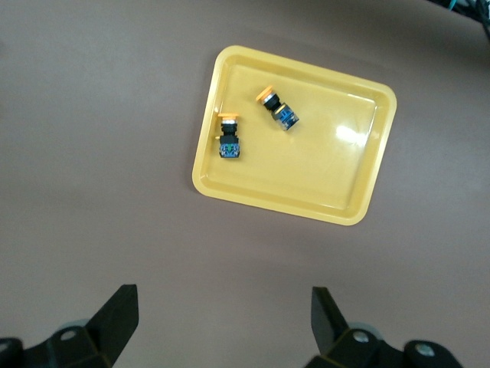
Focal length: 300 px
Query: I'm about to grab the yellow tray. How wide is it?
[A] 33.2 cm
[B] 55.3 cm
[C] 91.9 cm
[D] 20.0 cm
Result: [A] 33.2 cm
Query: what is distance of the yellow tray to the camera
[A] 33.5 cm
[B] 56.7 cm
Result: [B] 56.7 cm
